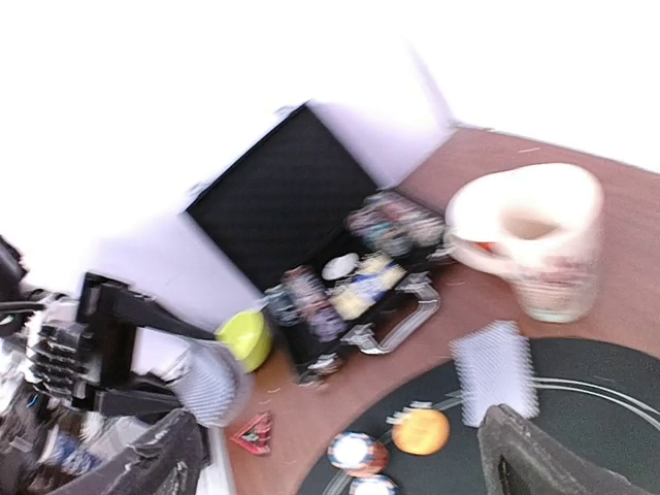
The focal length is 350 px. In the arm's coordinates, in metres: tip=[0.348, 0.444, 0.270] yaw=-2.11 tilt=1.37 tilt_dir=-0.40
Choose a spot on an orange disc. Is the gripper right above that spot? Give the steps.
Orange disc: pixel (423, 432)
Spot straight below the gripper: below the picture
Gap right in the picture ≈ -0.062 m
Gap up in the picture ≈ 0.092 m
Picture right, in the arm's axes = (cos(yaw), sin(yaw)) = (cos(-2.11), sin(-2.11)) = (-0.513, -0.858)
Picture up, in the arm's axes = (-sin(yaw), cos(yaw)) = (0.858, -0.513)
Move = gap right · picture right + gap up · picture up = -0.062 · (-0.513, -0.858) + 0.092 · (0.858, -0.513) = (0.111, 0.006) m
Goal = tip + move = (0.348, 0.444) + (0.111, 0.006) = (0.459, 0.450) m
Length of the move = √(0.111² + 0.006²) = 0.111 m
Lined up (within 0.02 m)? 0.111 ≥ 0.02, so no
